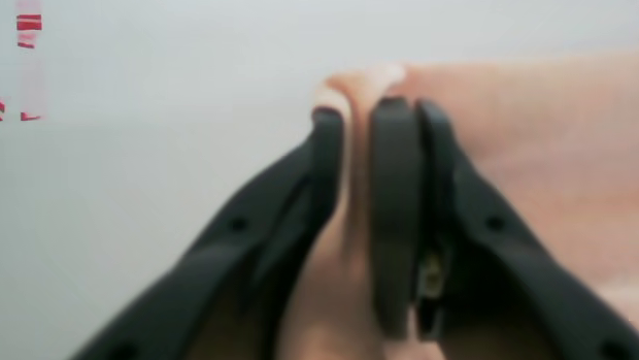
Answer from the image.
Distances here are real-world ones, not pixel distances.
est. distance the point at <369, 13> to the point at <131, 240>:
13 cm
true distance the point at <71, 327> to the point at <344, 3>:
17 cm
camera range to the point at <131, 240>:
23 cm
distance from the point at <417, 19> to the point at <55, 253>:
17 cm
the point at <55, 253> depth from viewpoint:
23 cm
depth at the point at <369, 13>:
23 cm
